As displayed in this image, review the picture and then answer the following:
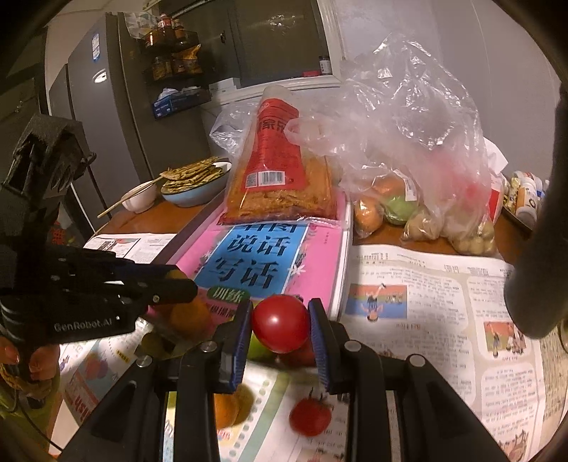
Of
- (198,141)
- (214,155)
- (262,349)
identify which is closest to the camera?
(262,349)

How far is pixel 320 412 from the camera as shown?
11.1 cm

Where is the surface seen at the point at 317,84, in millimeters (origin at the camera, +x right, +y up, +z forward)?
(199, 920, 955)

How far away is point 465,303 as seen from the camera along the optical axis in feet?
0.537

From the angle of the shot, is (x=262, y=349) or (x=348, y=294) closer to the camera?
(x=262, y=349)

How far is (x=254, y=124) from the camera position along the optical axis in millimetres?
346

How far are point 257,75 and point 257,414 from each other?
4.929 feet

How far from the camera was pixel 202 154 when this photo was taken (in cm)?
123.5

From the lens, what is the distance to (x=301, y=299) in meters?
0.204

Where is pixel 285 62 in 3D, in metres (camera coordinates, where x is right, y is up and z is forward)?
(0.019, 1.104, 0.948)

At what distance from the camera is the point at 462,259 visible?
206mm

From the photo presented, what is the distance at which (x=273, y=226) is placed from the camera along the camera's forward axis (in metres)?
0.315

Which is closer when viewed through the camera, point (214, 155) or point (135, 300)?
point (135, 300)

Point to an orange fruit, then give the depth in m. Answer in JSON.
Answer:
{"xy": [188, 318], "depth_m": 0.169}

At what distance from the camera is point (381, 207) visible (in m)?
0.264

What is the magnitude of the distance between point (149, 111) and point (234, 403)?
117.2 centimetres

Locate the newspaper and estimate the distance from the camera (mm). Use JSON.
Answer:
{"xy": [426, 302], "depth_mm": 178}

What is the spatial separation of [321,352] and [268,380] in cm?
10.0

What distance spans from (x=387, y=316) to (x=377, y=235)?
0.419ft

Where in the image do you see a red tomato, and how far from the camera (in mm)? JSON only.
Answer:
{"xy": [280, 323], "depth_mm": 102}
